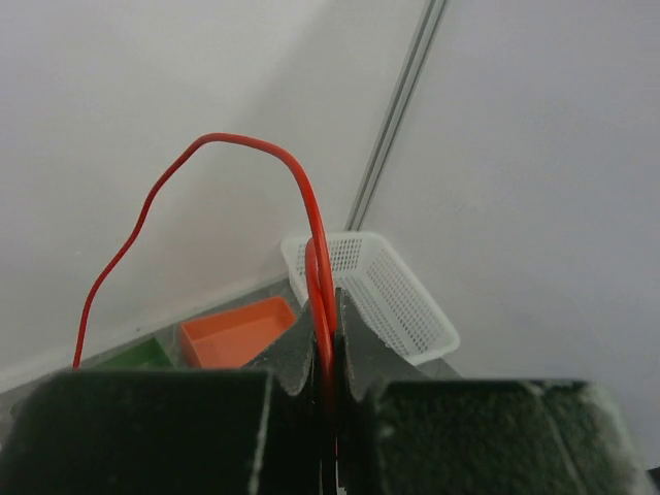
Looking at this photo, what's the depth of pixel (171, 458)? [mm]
30

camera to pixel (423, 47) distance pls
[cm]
74.2

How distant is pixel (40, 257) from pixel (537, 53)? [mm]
776

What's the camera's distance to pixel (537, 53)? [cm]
62.2

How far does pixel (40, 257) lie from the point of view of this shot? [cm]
52.4

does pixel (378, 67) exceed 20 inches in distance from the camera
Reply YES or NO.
YES

